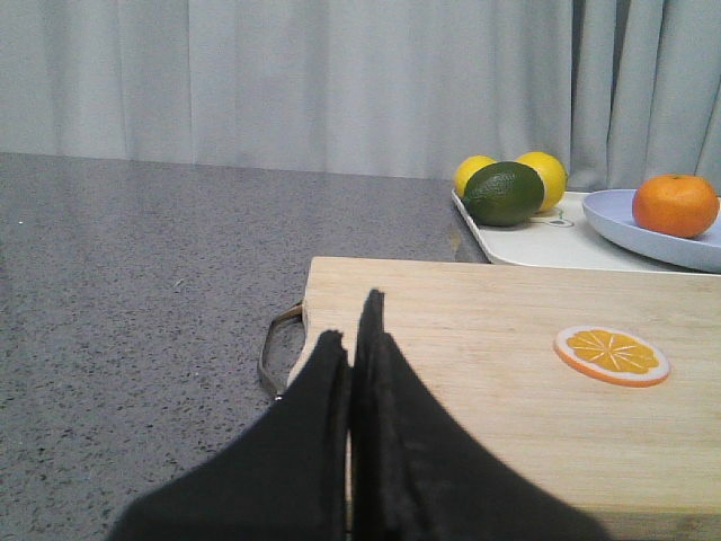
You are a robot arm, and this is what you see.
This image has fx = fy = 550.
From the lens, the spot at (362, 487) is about 90 millimeters away.
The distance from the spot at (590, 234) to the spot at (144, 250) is 430 millimeters.
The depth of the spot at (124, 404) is 266 millimeters.
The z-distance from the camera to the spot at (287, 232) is 528 millimeters.
